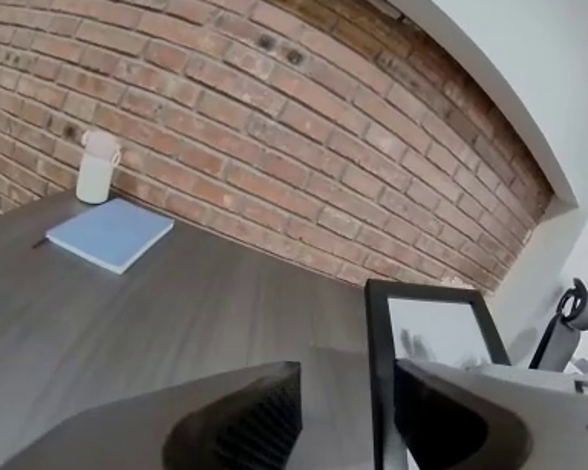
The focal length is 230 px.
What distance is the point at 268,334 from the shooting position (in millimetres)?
344

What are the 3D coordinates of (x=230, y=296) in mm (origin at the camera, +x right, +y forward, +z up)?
(-110, 391, -103)

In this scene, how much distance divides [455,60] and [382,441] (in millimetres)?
787

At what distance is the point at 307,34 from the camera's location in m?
0.436

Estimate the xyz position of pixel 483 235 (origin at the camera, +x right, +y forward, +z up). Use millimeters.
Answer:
(649, 631, 6)

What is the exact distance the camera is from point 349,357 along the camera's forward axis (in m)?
0.359

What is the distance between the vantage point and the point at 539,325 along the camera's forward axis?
501mm

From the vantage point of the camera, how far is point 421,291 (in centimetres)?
16.6

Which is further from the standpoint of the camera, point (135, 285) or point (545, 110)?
point (545, 110)

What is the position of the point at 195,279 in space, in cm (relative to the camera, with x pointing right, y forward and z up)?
(-17.0, 39.0, -7.4)

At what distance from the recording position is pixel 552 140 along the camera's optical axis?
384 millimetres

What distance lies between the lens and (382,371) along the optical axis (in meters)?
0.122

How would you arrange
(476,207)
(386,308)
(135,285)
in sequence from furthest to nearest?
(476,207) → (135,285) → (386,308)

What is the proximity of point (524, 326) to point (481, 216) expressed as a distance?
0.480m

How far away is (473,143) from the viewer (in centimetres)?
52.5

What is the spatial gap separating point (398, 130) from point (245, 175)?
0.394 meters

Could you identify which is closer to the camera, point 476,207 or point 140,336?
point 140,336

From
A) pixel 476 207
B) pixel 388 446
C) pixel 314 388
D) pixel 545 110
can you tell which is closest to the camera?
pixel 388 446

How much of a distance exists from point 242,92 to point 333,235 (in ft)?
1.329

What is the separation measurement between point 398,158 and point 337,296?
391 mm

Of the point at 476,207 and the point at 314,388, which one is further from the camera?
the point at 476,207

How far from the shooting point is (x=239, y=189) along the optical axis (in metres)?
0.551

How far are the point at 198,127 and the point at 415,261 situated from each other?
69.3cm
